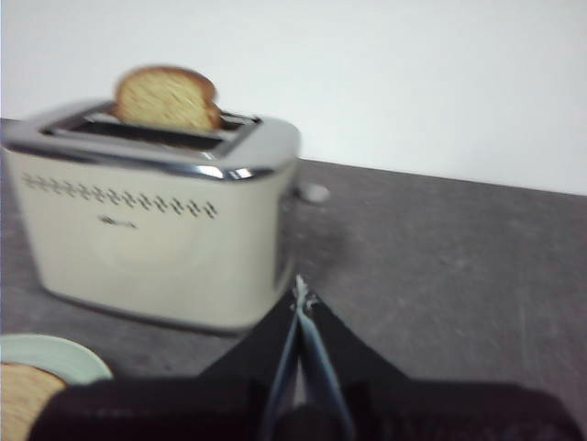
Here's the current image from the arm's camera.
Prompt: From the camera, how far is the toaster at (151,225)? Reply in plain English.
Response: The toaster at (151,225) is at a depth of 33.7 cm.

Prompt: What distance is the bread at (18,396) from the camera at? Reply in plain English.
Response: Measured from the camera, the bread at (18,396) is 30.7 cm away.

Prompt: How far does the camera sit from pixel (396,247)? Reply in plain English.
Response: Pixel (396,247) sits 56.1 cm from the camera.

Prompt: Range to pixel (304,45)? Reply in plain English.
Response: Pixel (304,45) has a depth from the camera of 71.0 cm.

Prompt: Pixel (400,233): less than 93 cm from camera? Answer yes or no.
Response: Yes.

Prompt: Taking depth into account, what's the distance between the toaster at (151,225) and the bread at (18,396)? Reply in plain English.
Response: Measured point to point, the toaster at (151,225) and the bread at (18,396) are 15.8 cm apart.

